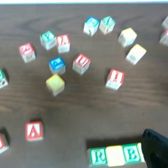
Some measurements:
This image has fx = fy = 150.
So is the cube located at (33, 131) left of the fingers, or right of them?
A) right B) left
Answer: B
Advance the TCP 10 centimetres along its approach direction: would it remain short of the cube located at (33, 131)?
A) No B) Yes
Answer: B
